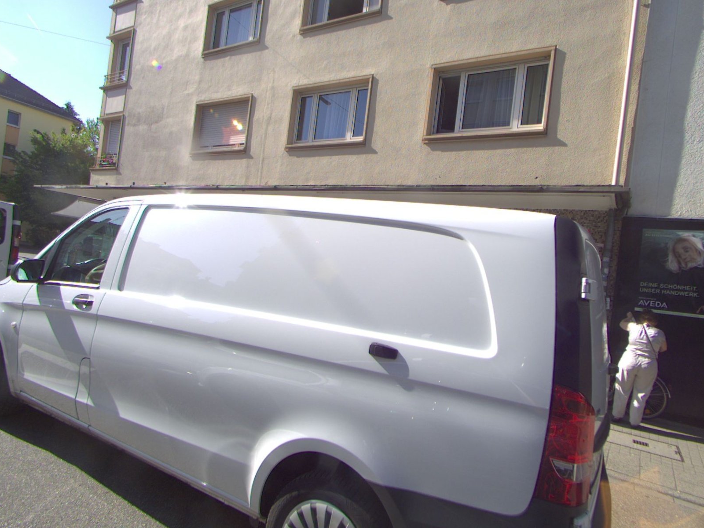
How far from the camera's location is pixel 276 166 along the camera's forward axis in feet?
35.4

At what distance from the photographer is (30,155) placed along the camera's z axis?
1628 inches

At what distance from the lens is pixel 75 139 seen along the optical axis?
123 ft

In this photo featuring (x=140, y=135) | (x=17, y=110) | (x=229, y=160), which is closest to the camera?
(x=229, y=160)

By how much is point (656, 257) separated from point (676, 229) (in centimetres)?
44

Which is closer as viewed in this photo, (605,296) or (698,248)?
(605,296)

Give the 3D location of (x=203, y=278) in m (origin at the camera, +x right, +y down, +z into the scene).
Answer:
(-0.83, 0.08, 2.47)

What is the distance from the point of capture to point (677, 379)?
585cm

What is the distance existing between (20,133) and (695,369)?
50.4 m

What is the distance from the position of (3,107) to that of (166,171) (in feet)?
122

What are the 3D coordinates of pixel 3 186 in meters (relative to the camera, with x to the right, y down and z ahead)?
(-26.64, -5.66, 35.06)

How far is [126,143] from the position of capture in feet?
48.4

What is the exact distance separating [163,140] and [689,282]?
13567 mm

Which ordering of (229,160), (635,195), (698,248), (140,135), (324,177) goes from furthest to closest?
(140,135) → (229,160) → (324,177) → (635,195) → (698,248)

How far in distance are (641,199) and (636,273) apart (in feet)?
3.58

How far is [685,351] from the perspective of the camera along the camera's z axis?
5.85m

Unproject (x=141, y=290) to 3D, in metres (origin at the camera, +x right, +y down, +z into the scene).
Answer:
(-1.28, 0.16, 2.72)

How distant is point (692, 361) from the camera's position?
19.1 ft

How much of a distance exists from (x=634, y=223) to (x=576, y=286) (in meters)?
6.19

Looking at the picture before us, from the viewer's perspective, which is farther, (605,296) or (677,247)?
(677,247)

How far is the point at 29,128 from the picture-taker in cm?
4112

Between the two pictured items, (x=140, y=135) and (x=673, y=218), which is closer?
(x=673, y=218)

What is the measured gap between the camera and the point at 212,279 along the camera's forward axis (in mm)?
2410
